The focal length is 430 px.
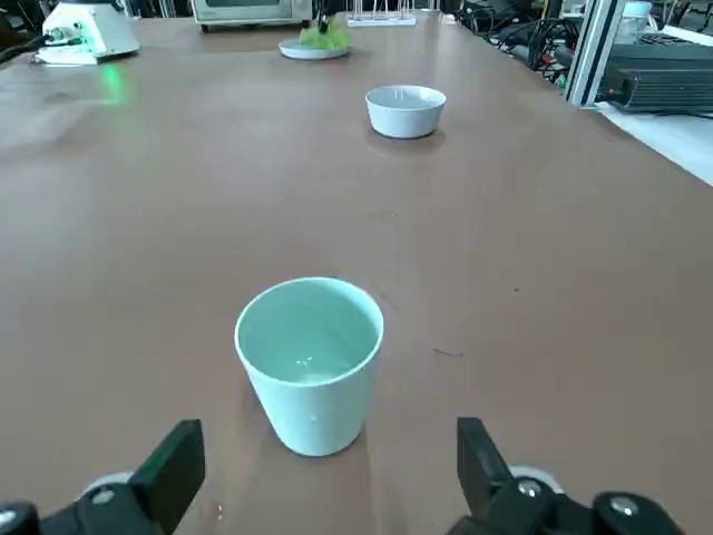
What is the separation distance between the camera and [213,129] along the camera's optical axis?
670mm

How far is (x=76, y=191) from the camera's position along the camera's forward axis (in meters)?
0.515

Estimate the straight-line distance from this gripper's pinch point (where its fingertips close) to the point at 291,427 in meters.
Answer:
0.080

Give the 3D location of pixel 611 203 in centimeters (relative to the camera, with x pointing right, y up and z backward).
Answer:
(28.6, 7.4, -48.4)

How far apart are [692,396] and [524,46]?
1.007 m

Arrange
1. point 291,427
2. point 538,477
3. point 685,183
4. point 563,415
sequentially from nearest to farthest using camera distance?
point 538,477, point 291,427, point 563,415, point 685,183

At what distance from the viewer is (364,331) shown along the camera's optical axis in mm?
249

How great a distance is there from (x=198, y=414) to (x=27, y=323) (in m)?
0.180

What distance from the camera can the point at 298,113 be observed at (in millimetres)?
729

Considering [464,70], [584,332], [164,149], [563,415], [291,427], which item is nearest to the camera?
[291,427]

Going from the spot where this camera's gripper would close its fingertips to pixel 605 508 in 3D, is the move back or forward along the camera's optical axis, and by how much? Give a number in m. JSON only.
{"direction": "back", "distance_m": 0.066}

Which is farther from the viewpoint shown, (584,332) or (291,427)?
(584,332)

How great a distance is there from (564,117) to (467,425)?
0.714 meters

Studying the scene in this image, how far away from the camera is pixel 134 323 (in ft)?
1.110

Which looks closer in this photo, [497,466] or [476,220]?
[497,466]

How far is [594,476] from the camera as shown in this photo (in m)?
0.241

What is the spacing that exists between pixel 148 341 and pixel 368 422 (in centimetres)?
17.8

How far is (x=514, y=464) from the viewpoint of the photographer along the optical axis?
0.247 meters

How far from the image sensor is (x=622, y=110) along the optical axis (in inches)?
29.36

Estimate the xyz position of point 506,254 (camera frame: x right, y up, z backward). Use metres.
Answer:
(0.141, 0.014, -0.408)

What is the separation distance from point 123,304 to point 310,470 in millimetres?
219

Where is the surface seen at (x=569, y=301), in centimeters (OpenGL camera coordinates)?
(17.5, -2.7, -35.6)

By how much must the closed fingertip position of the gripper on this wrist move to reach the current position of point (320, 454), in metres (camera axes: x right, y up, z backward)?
(-0.013, -0.052, -0.092)

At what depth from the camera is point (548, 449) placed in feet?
0.833

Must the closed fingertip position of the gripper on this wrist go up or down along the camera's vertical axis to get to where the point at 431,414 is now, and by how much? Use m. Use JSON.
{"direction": "down", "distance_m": 0.037}

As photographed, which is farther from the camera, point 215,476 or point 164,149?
point 164,149

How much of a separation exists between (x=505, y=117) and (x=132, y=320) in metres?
0.628
